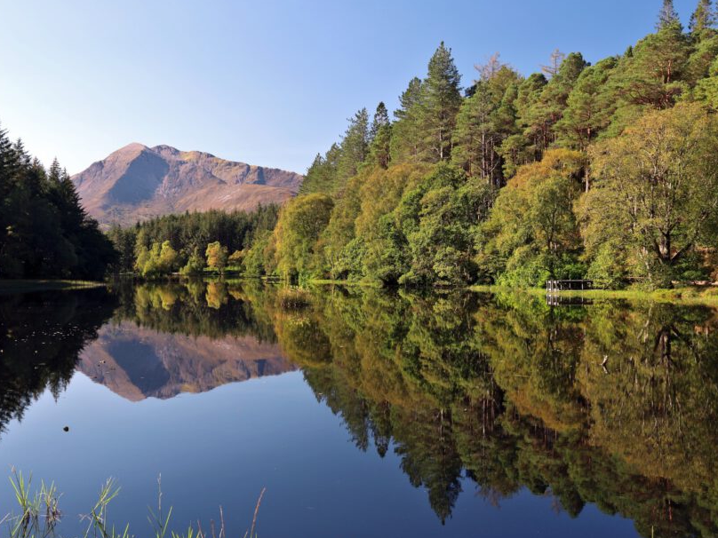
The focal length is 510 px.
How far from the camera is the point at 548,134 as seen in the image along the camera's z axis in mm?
70141

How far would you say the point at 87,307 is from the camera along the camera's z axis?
39.0 meters

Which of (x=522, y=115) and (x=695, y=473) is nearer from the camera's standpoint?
(x=695, y=473)

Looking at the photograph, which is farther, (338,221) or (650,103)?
(338,221)

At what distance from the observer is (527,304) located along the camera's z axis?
37.6m

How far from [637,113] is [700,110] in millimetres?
11969

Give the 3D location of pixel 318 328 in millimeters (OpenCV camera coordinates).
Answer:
(-2071, 3047, 25813)

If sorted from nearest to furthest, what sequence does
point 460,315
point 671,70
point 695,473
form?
point 695,473 → point 460,315 → point 671,70

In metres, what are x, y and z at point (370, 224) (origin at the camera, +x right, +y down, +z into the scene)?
(1.33, -5.59, 63.92)

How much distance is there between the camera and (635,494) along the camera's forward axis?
742 cm

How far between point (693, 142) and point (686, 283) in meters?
10.6

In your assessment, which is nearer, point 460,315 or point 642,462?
point 642,462

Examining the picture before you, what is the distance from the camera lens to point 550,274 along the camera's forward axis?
5030cm

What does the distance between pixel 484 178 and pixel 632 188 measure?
102 feet

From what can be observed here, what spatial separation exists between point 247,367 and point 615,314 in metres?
21.3

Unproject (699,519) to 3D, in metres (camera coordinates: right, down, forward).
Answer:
(4.28, 3.16, 6.67)

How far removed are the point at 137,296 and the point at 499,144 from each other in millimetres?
54869

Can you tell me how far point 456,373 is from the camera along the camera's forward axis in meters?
15.1

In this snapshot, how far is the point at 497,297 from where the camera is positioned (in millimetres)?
44365

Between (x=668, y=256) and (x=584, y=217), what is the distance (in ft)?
22.9

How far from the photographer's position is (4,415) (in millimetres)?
10632

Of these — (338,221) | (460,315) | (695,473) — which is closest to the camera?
(695,473)

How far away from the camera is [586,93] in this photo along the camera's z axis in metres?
63.3
